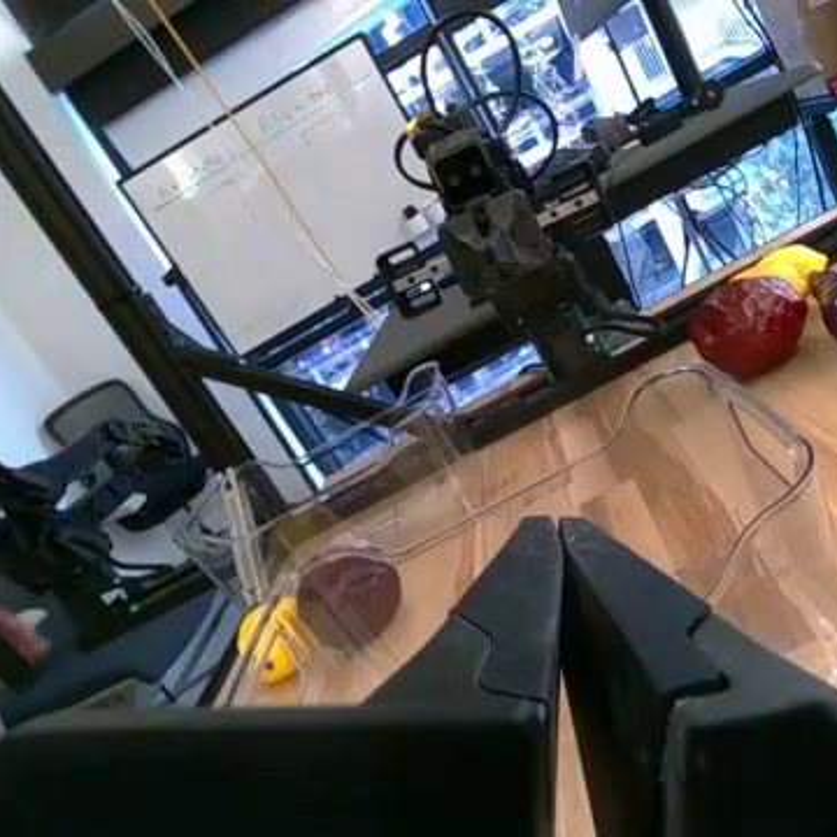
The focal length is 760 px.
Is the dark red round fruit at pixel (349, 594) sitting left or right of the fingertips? left
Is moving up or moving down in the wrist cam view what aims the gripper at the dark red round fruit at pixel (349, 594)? down
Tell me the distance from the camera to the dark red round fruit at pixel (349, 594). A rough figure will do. 0.52 m
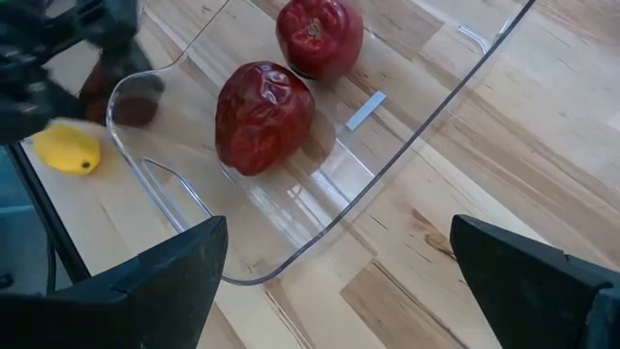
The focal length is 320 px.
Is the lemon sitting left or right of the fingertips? left
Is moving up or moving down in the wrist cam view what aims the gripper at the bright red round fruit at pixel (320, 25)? up
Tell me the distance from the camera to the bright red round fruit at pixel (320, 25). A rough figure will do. 0.22 m
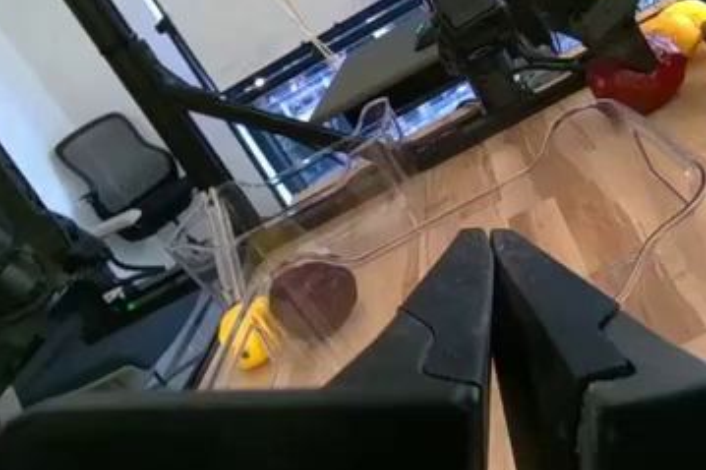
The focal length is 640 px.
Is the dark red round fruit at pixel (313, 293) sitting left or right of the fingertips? left
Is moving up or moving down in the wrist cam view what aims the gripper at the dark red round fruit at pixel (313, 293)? down
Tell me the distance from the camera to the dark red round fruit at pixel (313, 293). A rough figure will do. 0.53 m
